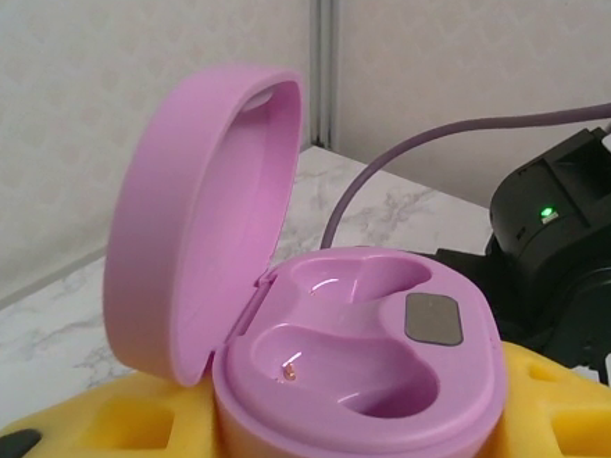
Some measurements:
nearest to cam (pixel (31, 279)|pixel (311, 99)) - Pixel (31, 279)
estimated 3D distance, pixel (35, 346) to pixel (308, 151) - 50.3 cm
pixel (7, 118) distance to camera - 55.9 cm
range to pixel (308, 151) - 90.5 cm
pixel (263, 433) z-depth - 7.2 cm
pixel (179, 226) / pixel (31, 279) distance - 64.9 cm
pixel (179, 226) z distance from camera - 6.8 cm
